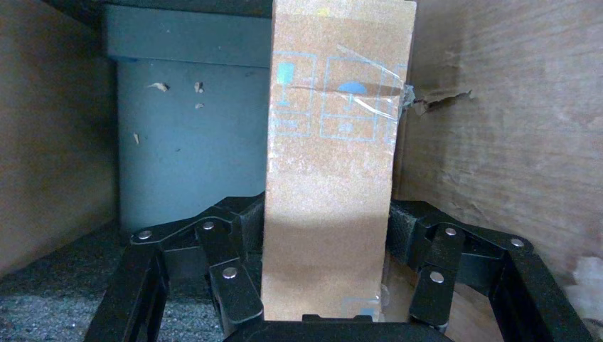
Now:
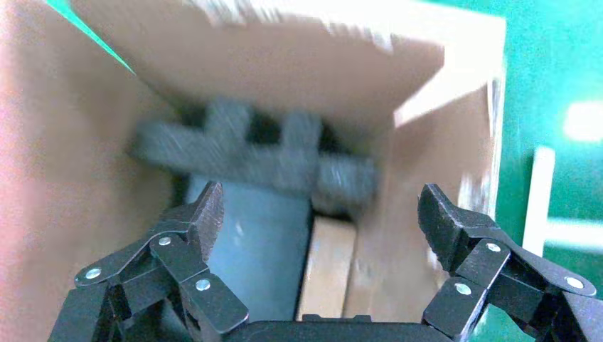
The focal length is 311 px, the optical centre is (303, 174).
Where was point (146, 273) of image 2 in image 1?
on the gripper
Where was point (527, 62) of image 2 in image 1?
out of view
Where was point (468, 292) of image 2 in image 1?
on the gripper
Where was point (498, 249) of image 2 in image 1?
on the gripper
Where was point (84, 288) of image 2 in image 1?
on the gripper
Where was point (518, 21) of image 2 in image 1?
out of view
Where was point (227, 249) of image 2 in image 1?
[180, 122]
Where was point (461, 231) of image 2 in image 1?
on the gripper
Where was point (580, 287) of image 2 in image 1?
on the gripper
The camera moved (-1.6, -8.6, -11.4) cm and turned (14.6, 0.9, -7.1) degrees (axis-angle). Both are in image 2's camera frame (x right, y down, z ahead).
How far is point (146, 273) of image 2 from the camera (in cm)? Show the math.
Match in image 1: it moves with the camera, so can't triangulate
Depth by eye: about 9.3 cm
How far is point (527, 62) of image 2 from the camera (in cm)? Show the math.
Match in image 1: out of view, so can't triangulate
Depth by eye: about 43.3 cm
